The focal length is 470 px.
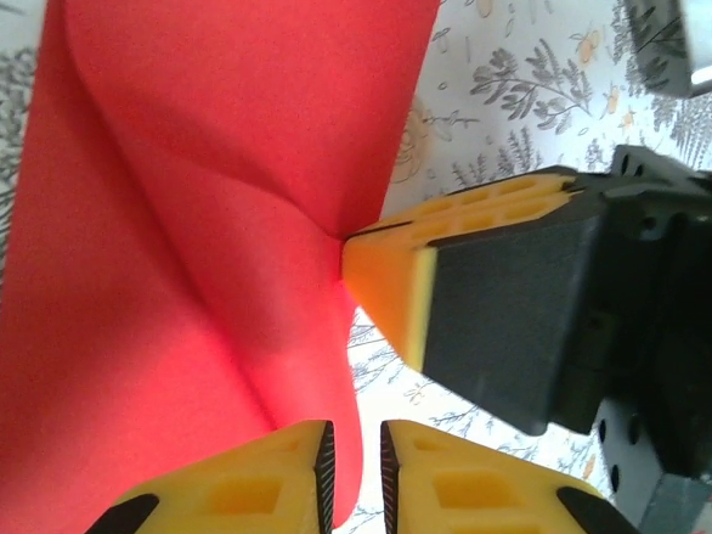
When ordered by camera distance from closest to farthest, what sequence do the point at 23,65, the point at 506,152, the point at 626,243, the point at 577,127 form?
the point at 23,65
the point at 626,243
the point at 506,152
the point at 577,127

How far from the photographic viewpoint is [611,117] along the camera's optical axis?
266 millimetres

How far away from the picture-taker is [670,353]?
4.06 inches

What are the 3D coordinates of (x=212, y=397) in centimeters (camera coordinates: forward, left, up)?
(12.3, 3.8, -3.4)

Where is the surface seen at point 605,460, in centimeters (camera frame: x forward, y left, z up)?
(12.1, -6.4, -4.9)

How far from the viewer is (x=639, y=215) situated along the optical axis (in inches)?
3.91

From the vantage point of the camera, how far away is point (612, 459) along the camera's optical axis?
11.6 cm

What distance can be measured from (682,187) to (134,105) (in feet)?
0.387

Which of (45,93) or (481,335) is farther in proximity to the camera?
(481,335)

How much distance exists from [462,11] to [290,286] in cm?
11.4

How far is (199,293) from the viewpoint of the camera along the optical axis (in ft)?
0.380

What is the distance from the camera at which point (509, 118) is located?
19.5 centimetres

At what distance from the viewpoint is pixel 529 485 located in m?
0.064

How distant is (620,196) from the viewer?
10.1 cm

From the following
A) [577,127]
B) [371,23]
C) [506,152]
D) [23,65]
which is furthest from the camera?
[577,127]

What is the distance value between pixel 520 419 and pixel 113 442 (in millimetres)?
98

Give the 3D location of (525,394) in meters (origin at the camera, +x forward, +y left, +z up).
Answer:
(0.116, -0.041, -0.031)

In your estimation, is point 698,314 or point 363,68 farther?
point 363,68

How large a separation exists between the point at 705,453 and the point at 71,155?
132mm

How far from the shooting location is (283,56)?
11.8 centimetres

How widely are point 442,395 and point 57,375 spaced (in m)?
0.147

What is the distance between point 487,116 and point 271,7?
0.102 meters

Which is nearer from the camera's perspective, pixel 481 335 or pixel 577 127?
pixel 481 335
